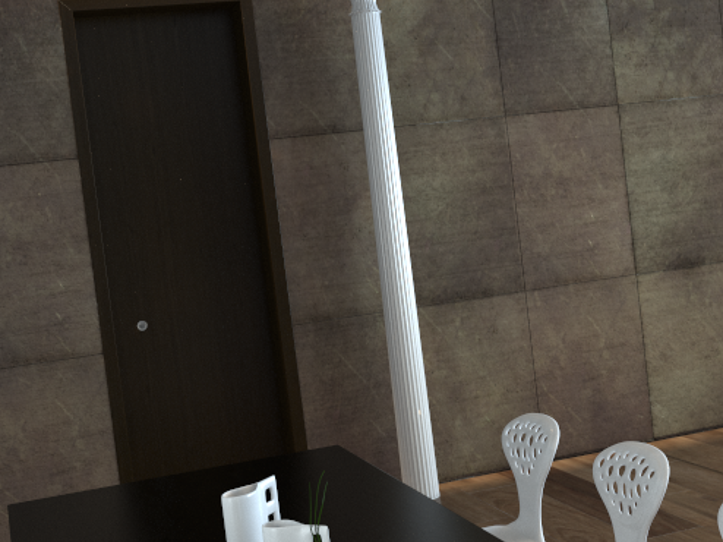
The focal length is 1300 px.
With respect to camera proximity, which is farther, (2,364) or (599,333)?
(599,333)

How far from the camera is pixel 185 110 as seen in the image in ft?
23.2

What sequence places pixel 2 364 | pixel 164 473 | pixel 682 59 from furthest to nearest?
pixel 682 59 > pixel 164 473 > pixel 2 364

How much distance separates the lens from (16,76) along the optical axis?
21.7ft

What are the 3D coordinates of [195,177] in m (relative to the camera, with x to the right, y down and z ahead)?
(-0.90, -0.50, 7.09)

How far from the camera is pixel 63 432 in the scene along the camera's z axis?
671cm

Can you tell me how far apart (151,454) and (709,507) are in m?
2.94

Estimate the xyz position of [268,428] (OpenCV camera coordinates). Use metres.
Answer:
(-0.51, 0.87, 7.24)

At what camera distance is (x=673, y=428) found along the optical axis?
768 cm

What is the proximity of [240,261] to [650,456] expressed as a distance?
3.82 m

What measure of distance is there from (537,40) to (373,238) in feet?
4.91

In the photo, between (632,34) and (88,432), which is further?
(632,34)

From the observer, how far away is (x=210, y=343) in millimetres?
7137

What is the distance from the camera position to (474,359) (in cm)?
731

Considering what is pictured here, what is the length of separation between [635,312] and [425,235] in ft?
4.57

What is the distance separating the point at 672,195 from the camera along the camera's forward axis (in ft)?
25.1

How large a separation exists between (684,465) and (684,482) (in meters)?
0.39

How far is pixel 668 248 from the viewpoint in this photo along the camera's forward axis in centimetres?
764

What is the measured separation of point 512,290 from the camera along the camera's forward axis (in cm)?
737

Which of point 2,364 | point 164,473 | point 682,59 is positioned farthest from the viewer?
point 682,59

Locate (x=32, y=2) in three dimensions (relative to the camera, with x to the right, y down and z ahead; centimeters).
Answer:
(-164, -135, 661)

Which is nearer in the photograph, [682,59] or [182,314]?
[182,314]

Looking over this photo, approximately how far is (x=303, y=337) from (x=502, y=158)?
1.52 meters
